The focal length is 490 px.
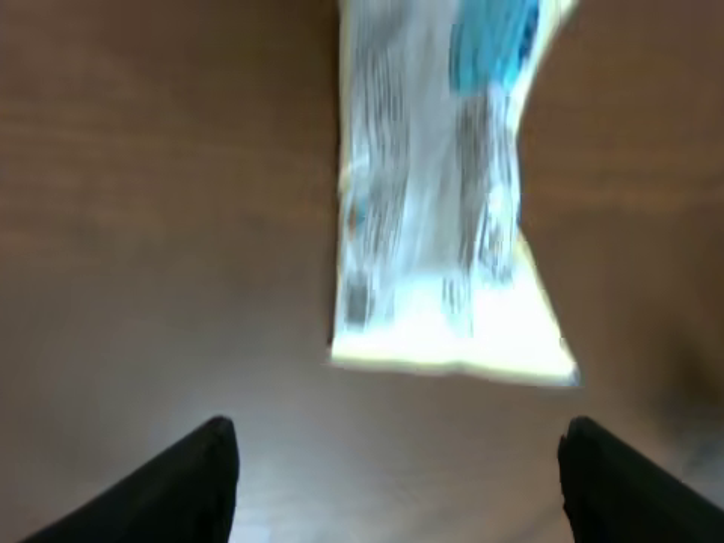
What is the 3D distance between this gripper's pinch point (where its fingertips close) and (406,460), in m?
0.22

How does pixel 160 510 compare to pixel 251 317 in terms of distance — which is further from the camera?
pixel 251 317

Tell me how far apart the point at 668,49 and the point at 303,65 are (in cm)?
25.5

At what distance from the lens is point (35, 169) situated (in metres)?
0.25

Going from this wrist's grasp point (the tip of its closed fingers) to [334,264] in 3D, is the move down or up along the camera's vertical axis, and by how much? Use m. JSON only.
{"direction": "up", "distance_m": 0.038}

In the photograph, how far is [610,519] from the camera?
0.242ft

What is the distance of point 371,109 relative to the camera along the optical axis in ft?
0.87

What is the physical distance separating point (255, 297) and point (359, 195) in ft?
0.27

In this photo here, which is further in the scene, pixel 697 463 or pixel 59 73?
pixel 697 463

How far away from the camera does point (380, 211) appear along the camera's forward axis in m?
0.26

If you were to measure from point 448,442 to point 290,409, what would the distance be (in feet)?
0.33

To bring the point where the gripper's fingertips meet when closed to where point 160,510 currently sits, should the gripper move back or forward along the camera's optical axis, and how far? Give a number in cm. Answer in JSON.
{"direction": "back", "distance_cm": 2.6}

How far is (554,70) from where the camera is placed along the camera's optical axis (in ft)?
1.01

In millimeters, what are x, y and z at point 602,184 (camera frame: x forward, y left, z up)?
(318, -162, 58)

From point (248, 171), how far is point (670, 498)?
0.825 feet

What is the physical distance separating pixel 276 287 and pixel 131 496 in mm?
216

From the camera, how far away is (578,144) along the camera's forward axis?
31.4 cm

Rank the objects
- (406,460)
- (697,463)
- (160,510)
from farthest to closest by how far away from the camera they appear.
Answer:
(697,463), (406,460), (160,510)

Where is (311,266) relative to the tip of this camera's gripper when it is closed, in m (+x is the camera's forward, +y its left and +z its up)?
(0.187, 0.034, 0.037)

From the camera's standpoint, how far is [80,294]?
0.26 metres

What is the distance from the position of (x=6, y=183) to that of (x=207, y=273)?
104mm

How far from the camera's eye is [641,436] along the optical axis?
330mm

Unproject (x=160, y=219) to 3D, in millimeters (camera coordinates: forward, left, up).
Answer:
(266, 106, 27)

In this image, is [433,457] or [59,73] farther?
[433,457]

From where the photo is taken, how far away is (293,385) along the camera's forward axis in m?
0.28

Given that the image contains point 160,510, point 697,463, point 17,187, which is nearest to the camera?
point 160,510

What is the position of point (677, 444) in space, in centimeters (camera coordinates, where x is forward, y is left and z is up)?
(33.6, -22.9, -12.5)
